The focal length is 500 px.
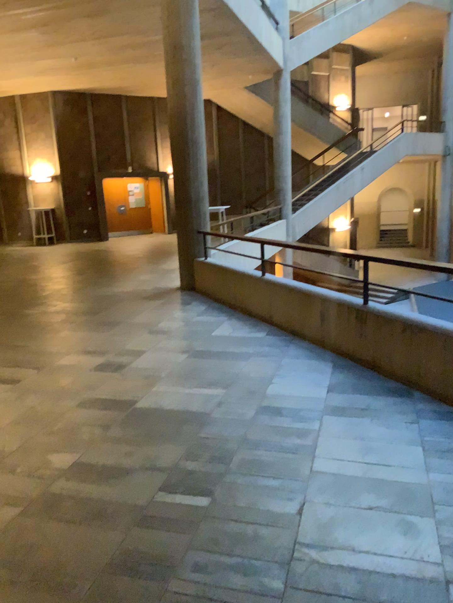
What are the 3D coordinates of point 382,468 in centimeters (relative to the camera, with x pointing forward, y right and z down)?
(272, 85, 95)

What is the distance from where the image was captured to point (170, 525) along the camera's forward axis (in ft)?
7.70

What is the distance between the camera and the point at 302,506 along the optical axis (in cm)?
244

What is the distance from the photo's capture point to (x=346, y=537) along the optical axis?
2.21 m

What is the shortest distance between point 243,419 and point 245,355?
52.6 inches

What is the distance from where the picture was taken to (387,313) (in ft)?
13.1

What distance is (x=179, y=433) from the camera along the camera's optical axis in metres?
3.24

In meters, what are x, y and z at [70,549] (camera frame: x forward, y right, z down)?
(2.22, -0.69, 1.13)

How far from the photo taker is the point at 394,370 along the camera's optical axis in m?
3.93

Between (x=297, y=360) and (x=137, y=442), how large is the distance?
185 cm

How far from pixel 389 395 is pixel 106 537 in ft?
7.36

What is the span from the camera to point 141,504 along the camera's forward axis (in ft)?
8.24

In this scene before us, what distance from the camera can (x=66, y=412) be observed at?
11.9 ft

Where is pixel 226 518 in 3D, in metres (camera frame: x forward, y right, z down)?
(2.38, 0.00, 1.06)

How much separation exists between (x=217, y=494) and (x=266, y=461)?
16.1 inches

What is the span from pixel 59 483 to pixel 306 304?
299cm

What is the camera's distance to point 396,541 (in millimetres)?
2170

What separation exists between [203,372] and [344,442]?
1.62 metres
